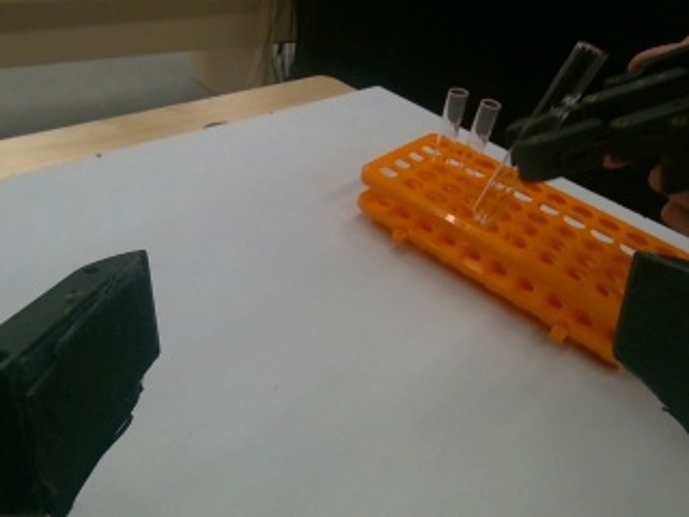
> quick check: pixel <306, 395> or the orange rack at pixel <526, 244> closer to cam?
Pixel <306, 395>.
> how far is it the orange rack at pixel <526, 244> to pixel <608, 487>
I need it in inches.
About 6.2 inches.
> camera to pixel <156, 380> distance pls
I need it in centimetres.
About 25.6 centimetres.
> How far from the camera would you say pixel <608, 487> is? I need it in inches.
About 10.0 inches.
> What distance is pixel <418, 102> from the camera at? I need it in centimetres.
About 134.5 centimetres.
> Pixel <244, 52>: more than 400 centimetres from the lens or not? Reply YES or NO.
NO.
